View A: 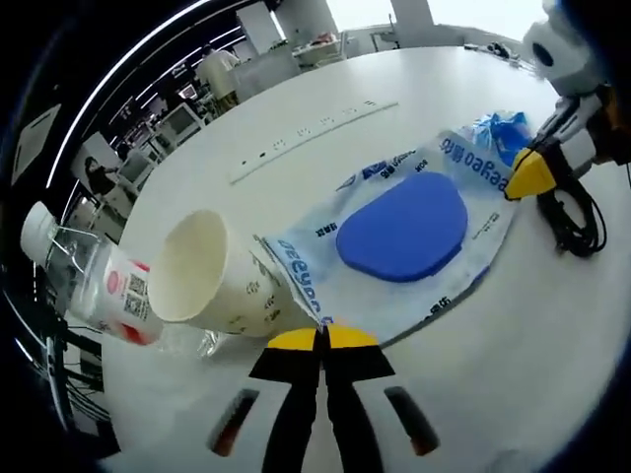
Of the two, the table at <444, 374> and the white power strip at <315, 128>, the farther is the white power strip.
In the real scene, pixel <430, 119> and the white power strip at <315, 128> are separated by 17.1 cm, point to point.
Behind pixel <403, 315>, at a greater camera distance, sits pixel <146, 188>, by 42.7 cm.
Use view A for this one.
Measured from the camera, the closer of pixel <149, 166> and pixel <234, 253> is pixel <234, 253>.
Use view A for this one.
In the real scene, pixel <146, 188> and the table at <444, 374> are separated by 87.9 cm, point to point.
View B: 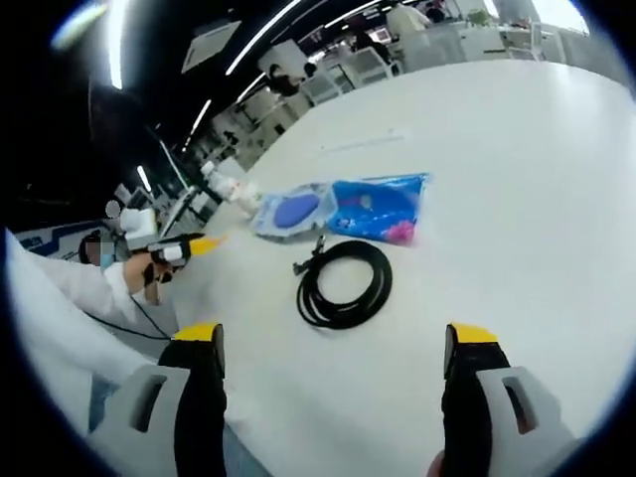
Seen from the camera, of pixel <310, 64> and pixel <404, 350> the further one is pixel <310, 64>.
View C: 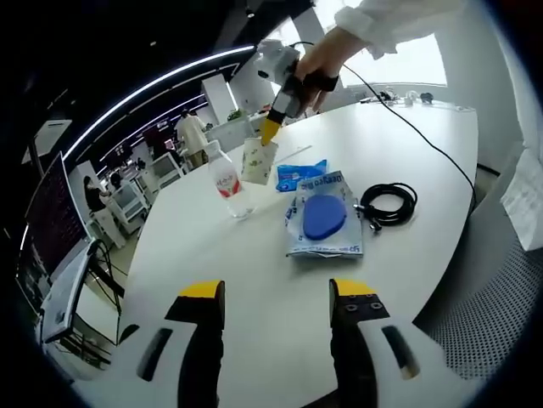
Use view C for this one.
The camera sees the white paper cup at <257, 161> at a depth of 32.3 cm.
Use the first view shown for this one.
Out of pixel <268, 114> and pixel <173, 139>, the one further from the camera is pixel <173, 139>.
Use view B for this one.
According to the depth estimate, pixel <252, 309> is 29.0 cm from the camera.
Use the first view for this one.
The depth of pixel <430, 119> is 22.6 cm.
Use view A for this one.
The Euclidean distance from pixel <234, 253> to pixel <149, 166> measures 278.8 cm.
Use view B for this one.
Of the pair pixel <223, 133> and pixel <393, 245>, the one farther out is pixel <223, 133>.
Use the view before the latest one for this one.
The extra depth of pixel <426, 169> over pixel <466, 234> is 8.8 cm.
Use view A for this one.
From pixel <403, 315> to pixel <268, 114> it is 48.1 cm.
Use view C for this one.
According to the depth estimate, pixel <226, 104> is 502.7 cm from the camera.
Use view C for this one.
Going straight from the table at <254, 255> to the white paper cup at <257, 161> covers 16.6 cm.
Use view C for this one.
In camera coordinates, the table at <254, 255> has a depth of 28.8 cm.
